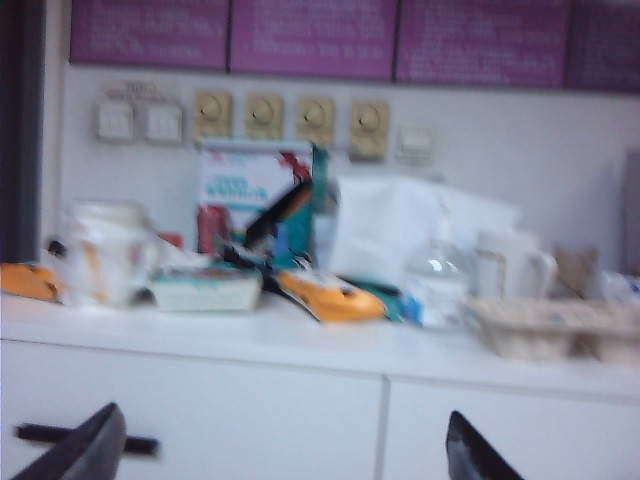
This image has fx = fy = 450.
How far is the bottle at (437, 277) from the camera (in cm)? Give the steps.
Actual span ≈ 14.6 cm
Edge pixels: (430, 327), (447, 209)
Apparent span = √((447 − 430)² + (327 − 209)²) = 119 px
Distance from the camera = focal length × actual span ÷ apparent span = 450 × 14.6 ÷ 119 = 55.2 cm
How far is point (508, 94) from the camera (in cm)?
105.7
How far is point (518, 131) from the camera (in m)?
1.060
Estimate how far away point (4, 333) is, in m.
0.487
